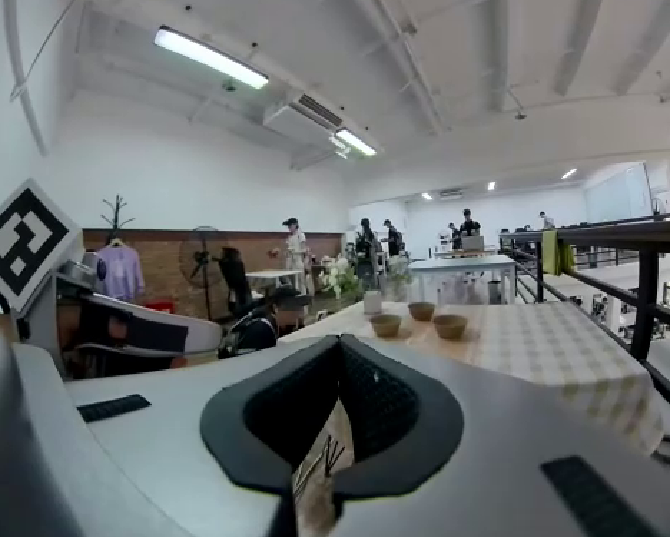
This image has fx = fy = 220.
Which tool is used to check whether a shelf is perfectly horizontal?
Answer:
A spirit level
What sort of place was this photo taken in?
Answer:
It was taken indoors, in a big open room with a white ceiling and a railing on the right.
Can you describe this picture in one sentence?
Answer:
A gripper with dark jaws is in front of a table with small brown bowls and a checked cloth, in a large white-walled room with several people in the background.
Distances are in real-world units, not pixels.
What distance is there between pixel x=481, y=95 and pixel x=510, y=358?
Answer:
Approximately 4.32 m
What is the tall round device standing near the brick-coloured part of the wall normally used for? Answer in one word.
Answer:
Cooling
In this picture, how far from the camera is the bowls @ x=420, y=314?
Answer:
Approximately 0.80 m
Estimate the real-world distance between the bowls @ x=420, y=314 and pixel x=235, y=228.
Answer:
Approximately 3.08 m
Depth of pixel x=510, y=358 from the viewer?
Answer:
Approximately 0.44 m
